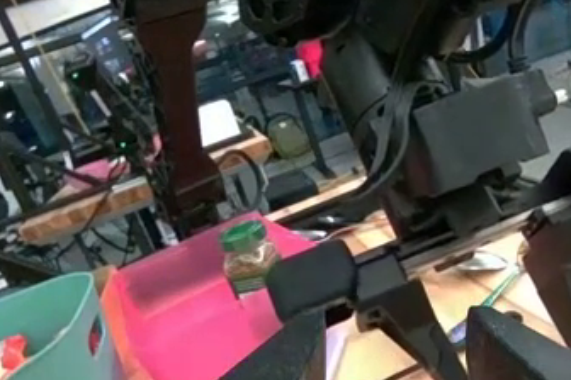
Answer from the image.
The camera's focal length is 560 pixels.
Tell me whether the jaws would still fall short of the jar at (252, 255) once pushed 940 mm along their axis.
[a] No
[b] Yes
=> [a]
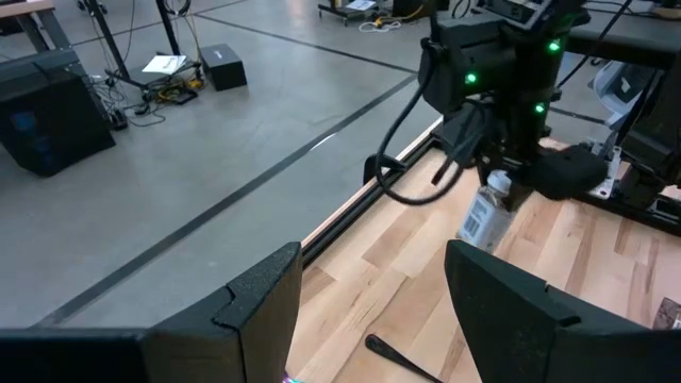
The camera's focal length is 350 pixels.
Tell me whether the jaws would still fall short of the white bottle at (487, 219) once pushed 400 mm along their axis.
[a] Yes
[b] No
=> [b]
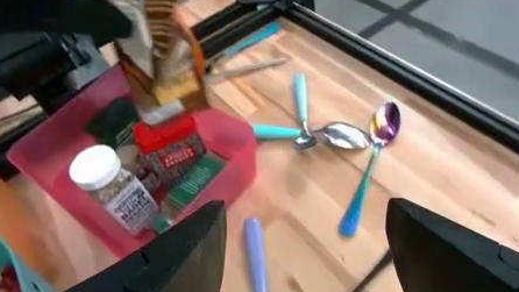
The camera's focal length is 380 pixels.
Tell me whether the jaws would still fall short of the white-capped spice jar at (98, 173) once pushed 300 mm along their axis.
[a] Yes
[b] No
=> [b]
